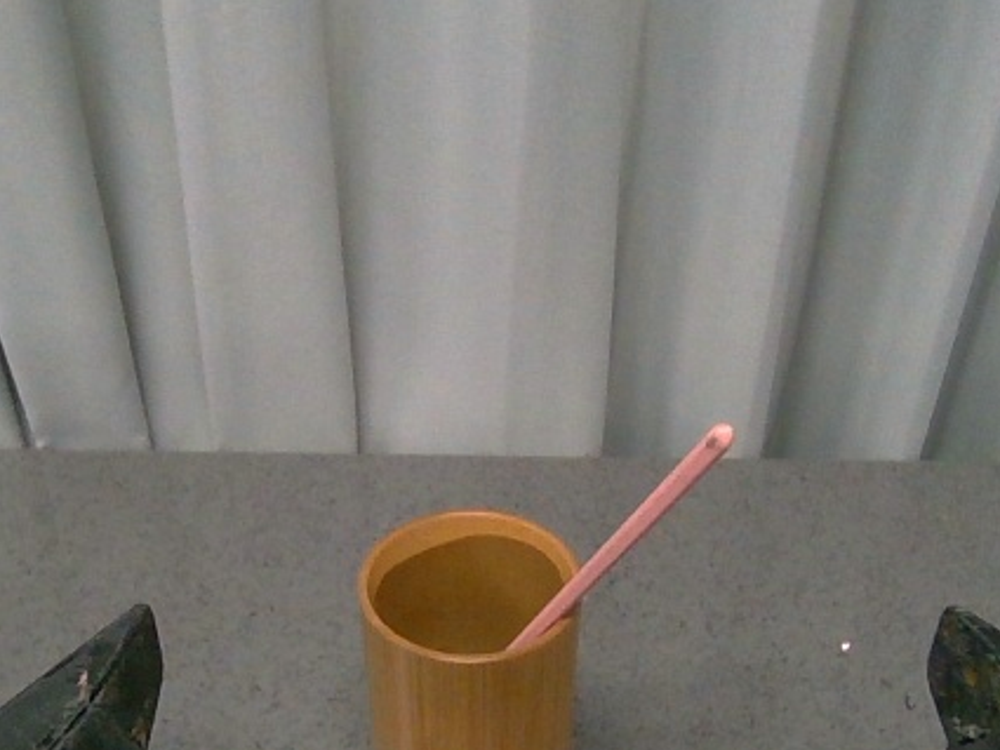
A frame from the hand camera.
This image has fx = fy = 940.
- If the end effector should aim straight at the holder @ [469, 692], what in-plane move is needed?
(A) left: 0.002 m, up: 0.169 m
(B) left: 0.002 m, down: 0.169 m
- (B)
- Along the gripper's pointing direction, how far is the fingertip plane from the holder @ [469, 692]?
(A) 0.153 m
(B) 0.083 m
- (A)
